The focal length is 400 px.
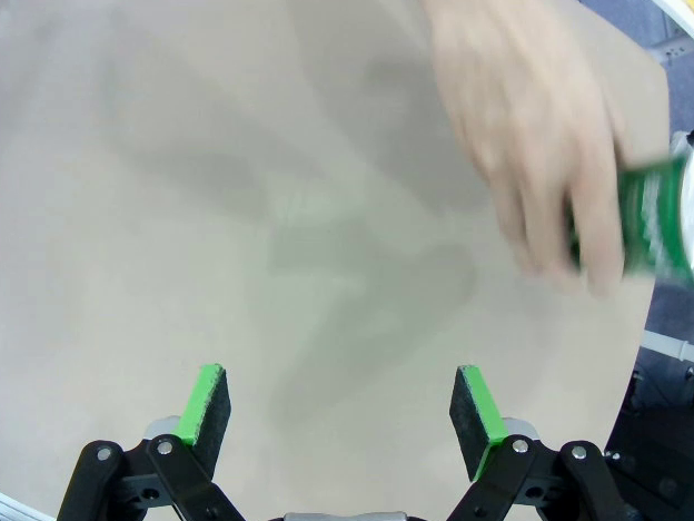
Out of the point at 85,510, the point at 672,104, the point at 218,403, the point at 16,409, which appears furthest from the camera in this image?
the point at 672,104

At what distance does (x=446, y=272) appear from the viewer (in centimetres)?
28.7

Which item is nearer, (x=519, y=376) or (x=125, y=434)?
(x=125, y=434)

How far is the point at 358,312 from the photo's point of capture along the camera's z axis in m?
0.28

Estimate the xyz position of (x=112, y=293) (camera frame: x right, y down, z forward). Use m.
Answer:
(-0.163, 0.022, 0.246)

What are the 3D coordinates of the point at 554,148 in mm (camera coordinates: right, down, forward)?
(83, -45, 143)

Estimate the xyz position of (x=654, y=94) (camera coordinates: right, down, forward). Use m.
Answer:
(0.342, -0.188, 0.324)

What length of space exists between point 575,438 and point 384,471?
0.20 m

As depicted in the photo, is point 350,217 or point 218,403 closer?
point 218,403

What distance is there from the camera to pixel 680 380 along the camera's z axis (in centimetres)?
150.3

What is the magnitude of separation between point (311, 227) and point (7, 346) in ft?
0.87

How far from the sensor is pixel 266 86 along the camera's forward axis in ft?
0.84

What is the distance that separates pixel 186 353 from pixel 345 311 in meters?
0.12

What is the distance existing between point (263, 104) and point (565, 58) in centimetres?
19.2

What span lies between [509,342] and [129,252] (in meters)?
0.29

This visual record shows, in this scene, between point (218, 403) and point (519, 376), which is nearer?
point (218, 403)

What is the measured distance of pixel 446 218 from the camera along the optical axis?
0.933 ft

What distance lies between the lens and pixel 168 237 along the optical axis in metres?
0.25

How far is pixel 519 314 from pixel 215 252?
0.778ft

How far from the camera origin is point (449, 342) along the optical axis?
0.29m

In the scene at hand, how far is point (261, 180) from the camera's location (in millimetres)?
259

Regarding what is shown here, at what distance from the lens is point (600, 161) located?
13.5 centimetres

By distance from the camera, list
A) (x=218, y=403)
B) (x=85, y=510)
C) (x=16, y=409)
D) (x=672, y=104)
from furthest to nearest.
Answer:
(x=672, y=104) → (x=16, y=409) → (x=218, y=403) → (x=85, y=510)
